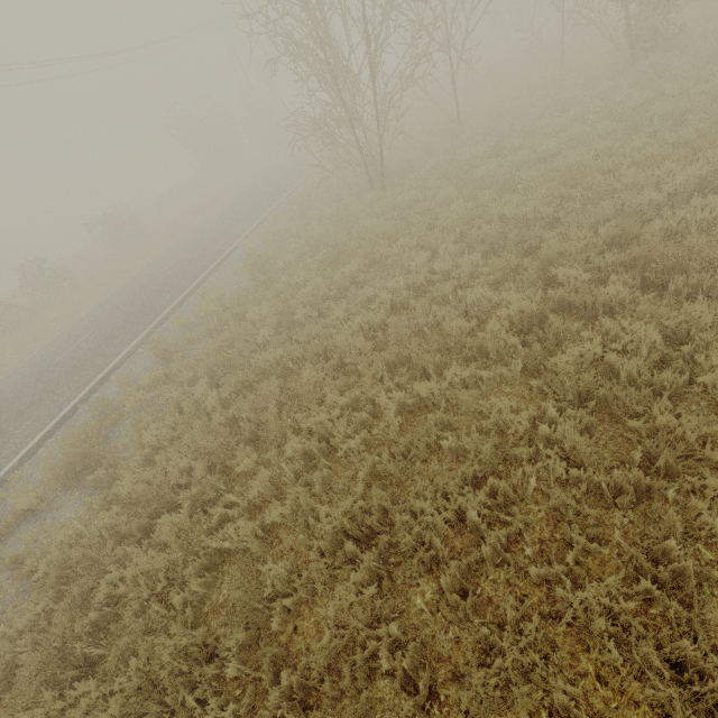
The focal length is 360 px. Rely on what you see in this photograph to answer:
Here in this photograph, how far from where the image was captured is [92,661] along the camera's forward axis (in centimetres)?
431

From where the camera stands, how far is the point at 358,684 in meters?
2.92

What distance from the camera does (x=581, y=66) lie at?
14328mm

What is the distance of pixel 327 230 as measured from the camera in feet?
41.8

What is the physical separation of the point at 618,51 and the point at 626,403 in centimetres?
1576

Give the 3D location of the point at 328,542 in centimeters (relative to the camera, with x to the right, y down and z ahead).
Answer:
(-34, 200, 392)

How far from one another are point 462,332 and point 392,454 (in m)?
2.27

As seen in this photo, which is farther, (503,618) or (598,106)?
(598,106)

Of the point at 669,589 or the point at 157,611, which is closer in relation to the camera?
the point at 669,589

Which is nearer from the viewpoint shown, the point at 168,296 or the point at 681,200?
the point at 681,200

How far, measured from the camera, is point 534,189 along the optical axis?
340 inches

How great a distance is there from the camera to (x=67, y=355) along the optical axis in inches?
481

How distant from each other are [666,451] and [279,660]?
415 centimetres

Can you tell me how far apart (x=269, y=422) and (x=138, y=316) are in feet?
31.9

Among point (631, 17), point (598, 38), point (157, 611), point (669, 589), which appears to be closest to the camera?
point (669, 589)

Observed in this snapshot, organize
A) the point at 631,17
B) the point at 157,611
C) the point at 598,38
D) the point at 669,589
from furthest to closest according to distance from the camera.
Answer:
1. the point at 598,38
2. the point at 631,17
3. the point at 157,611
4. the point at 669,589

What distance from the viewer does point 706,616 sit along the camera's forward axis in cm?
265

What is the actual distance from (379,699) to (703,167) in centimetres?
861

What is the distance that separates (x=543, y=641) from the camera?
2.96 metres

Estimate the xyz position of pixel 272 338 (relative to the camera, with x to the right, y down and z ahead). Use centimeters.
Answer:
(-182, -44, 754)

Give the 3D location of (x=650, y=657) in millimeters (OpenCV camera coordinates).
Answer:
(1999, 2053, 2465)

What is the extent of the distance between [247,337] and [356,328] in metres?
2.93
